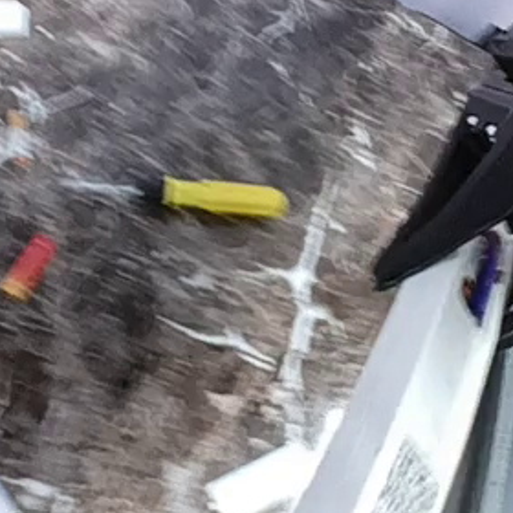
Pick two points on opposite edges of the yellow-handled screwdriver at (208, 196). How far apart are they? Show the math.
Physical size ≈ 15.2 cm
Opposite edges: (63, 184), (289, 204)
Size in the image = √((289 - 63)² + (204 - 184)²) = 227 px
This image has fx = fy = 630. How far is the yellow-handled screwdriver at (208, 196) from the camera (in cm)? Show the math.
Distance = focal length × physical size / size in the image = 630 × 15.2 / 227 = 42.2 cm
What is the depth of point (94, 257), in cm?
37.0
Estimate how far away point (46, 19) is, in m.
0.470
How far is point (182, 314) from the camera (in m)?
0.369
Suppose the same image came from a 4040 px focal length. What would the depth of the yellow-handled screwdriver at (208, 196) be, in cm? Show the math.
Distance = focal length × physical size / size in the image = 4040 × 15.2 / 227 = 270.5 cm
